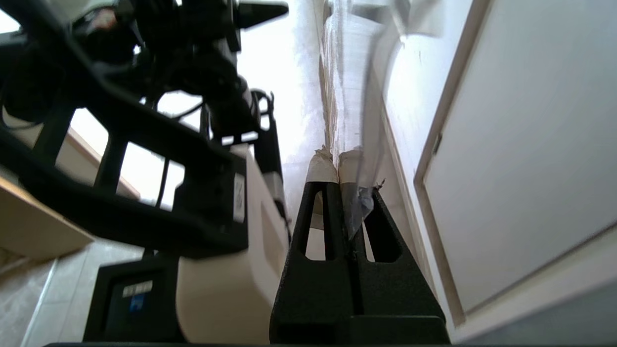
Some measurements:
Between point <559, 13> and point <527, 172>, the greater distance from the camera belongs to point <527, 172>.
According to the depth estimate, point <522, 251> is 25 in from the camera.
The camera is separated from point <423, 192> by 48 in.
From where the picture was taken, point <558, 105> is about 20 in away.
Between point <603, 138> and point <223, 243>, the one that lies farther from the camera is point <603, 138>.
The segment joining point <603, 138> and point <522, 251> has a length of 12 in.
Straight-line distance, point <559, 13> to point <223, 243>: 23 in.
